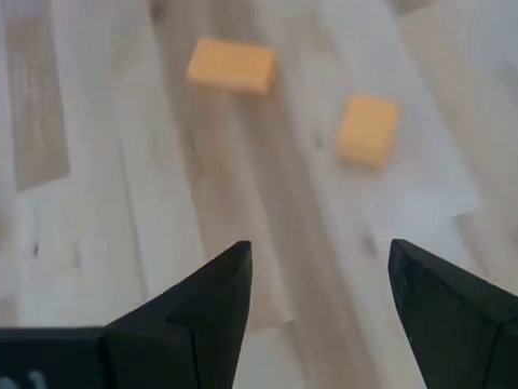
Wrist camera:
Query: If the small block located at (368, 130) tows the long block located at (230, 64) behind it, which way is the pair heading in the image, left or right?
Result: right
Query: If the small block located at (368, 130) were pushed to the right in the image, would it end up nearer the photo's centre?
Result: no
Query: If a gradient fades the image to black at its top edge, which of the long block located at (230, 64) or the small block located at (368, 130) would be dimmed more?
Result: the long block
